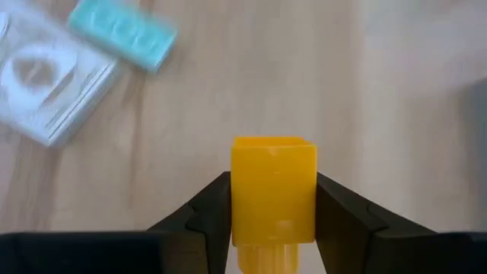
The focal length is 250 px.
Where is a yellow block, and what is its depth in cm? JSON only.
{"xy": [272, 160], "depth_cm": 8.6}
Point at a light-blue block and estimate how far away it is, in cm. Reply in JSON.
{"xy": [116, 25], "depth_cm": 17.3}
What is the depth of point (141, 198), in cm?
17.1
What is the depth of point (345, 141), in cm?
22.2
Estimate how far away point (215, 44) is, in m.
0.203
